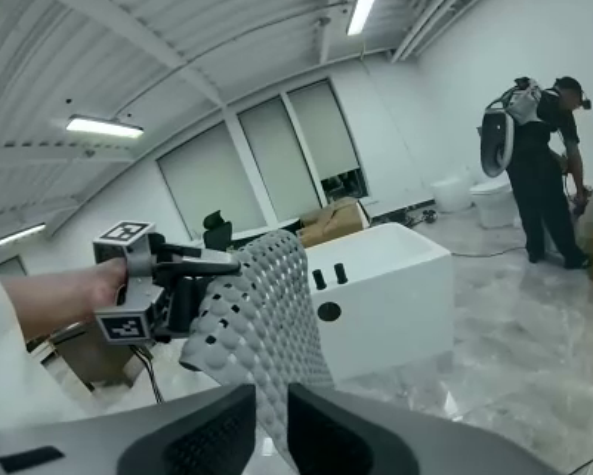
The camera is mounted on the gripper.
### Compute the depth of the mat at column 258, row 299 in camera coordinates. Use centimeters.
27.3

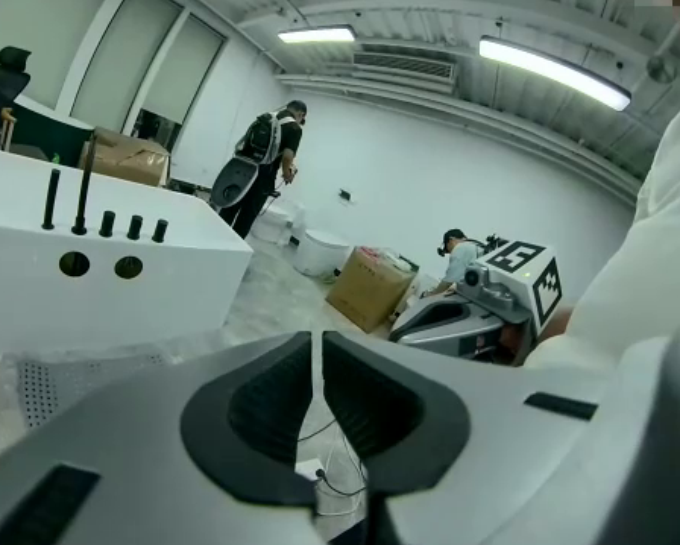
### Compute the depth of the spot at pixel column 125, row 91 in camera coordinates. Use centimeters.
159.5

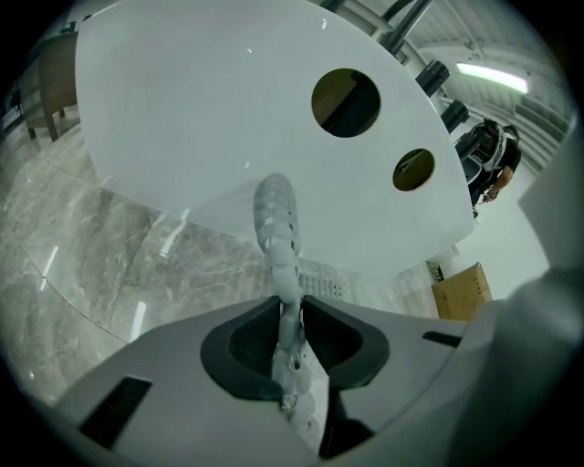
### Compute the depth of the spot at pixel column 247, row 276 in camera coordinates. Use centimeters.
40.3

